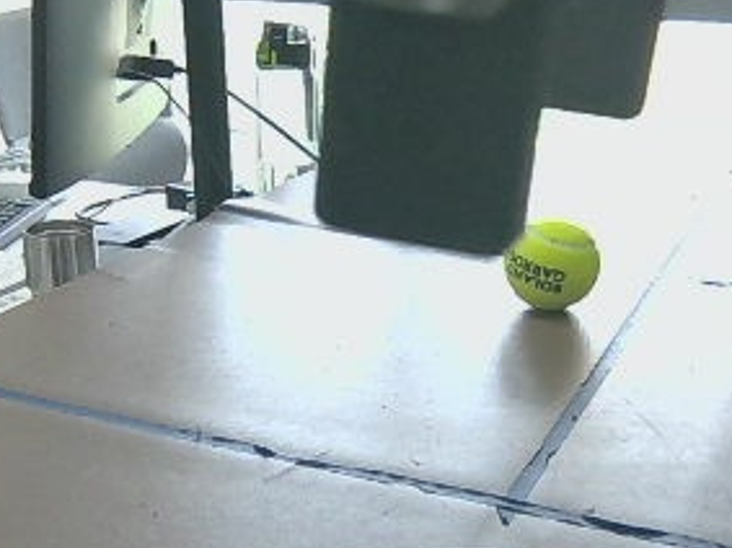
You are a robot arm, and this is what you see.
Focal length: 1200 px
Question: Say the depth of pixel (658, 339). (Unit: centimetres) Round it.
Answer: Roughly 80 cm.

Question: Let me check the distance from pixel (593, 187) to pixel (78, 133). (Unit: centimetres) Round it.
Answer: It comes to 50 cm.

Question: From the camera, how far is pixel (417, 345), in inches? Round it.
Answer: That's 31 in.

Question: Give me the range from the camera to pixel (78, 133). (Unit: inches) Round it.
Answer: The depth is 42 in.

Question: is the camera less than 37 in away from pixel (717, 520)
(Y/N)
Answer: Y

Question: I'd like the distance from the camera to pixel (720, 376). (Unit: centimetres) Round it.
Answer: Estimated at 74 cm.

